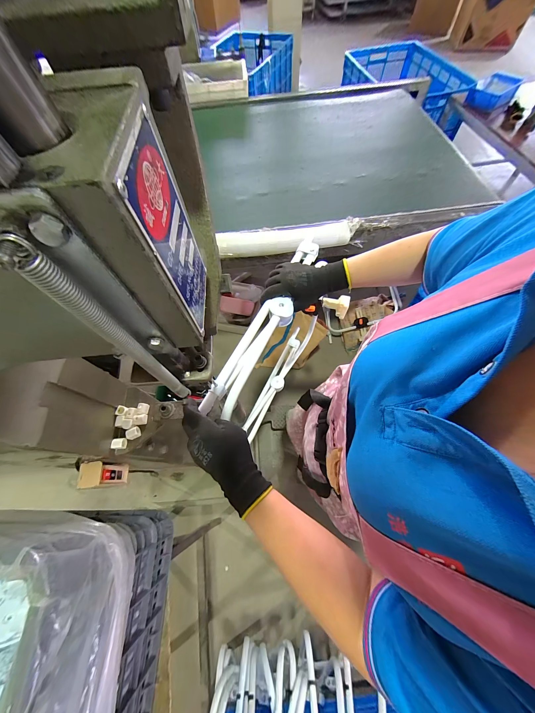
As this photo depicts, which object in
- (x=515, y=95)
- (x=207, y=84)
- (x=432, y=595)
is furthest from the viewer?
(x=515, y=95)

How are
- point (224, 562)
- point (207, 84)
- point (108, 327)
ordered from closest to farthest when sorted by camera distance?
point (108, 327) < point (224, 562) < point (207, 84)

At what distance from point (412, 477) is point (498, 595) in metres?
0.06

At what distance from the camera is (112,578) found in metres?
0.37

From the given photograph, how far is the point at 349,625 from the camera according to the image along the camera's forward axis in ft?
0.77

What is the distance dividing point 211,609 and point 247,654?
0.50 meters

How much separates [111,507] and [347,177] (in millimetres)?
1868

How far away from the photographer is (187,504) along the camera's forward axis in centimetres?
121.5

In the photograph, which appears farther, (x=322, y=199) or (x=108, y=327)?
(x=322, y=199)

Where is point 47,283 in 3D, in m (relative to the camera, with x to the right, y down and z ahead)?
(-0.093, -0.031, 0.102)

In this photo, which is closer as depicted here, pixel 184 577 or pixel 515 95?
pixel 184 577

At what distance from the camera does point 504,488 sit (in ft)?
0.45

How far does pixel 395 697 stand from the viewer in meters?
0.20

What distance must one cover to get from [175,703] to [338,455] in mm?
1461

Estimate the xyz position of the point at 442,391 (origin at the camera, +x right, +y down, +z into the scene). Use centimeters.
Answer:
(13.1, 2.6, 18.1)

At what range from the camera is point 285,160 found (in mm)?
1108

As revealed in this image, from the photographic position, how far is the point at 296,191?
1000 millimetres

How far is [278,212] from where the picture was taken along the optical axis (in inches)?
38.17

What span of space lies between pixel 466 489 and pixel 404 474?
3.6 cm

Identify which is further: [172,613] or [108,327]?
[172,613]

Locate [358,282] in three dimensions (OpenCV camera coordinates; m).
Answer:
(0.168, -0.137, 0.446)

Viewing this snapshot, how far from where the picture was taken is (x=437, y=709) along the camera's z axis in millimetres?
168

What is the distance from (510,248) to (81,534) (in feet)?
2.08
